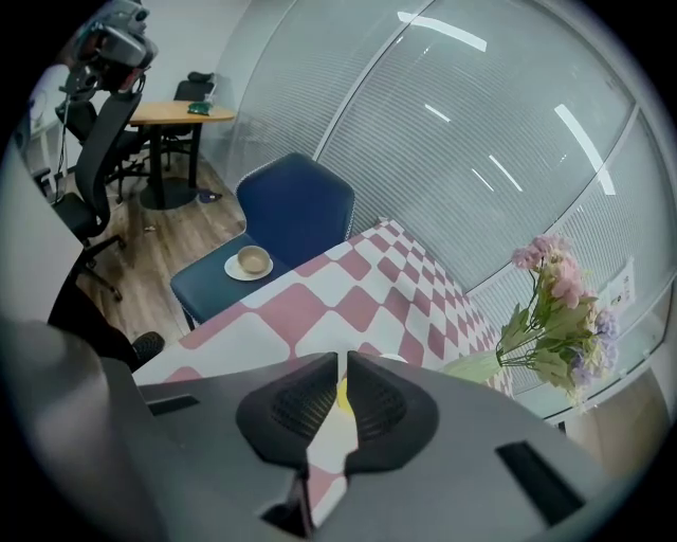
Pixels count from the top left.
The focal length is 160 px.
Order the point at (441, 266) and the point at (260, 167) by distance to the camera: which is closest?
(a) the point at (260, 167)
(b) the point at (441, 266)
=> (a) the point at (260, 167)
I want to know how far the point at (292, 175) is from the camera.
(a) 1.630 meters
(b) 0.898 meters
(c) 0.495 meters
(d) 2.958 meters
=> (c) 0.495 meters
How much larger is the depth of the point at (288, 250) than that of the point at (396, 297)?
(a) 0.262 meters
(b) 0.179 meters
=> (a) 0.262 meters
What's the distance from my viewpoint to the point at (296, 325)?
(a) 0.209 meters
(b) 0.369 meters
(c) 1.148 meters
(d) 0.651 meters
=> (a) 0.209 meters
